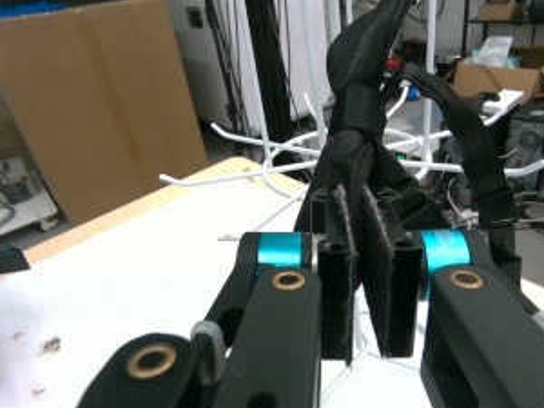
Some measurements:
Q1. Is the distance from the camera to point (15, 361) smaller than the distance from the camera to point (17, 300)? True or false?
A1. True.

Q2. Is the distance from the camera to point (13, 37) smaller than the distance from the camera to point (153, 184)? True or false?
A2. True.

Q3. Is the distance from the camera to point (485, 8) smaller than the distance from the camera to point (445, 372)? True or false?
A3. False.

Q4. Estimate how far point (445, 372) lies from point (189, 229) in the physical scene.
A4. Looks like 532 millimeters.

Q5. How far off is point (153, 184) from point (15, 361)?
A5. Close to 1766 millimeters.

Q6. Work out how far point (485, 8) is from point (13, 37).
A6. ~2641 millimeters

